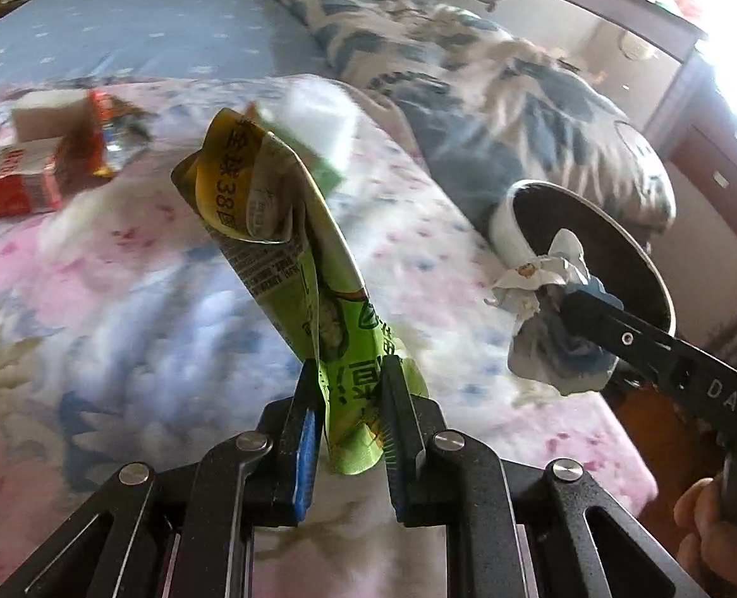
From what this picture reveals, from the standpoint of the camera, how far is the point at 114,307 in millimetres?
165

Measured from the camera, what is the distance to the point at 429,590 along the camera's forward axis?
125mm

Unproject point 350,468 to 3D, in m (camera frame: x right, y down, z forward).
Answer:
(-0.006, 0.058, 0.123)

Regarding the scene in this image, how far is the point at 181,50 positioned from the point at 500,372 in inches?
30.99

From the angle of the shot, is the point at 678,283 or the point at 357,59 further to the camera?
the point at 678,283

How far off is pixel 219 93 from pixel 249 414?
320 millimetres

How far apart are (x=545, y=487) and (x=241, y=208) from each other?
99mm

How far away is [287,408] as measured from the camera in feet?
0.296

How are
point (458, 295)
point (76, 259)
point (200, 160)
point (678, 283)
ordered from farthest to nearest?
point (678, 283) → point (458, 295) → point (76, 259) → point (200, 160)

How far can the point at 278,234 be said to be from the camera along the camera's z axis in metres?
0.100

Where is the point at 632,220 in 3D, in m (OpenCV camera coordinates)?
(0.418, -0.114, 0.504)

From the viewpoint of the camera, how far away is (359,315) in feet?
0.339

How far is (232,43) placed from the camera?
66.9 centimetres

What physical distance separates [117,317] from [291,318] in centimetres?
11.1

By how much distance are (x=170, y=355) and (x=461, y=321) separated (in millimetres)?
157

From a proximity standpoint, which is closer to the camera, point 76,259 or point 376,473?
point 376,473

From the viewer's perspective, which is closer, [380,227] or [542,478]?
[542,478]

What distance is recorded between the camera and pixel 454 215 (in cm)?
29.2

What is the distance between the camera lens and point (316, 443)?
0.084 meters

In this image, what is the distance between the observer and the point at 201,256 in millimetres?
202

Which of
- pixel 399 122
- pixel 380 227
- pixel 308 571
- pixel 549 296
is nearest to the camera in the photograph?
pixel 308 571

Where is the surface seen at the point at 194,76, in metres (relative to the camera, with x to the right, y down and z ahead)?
(-0.286, -0.365, 0.522)

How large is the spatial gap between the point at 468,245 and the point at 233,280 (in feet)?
0.537
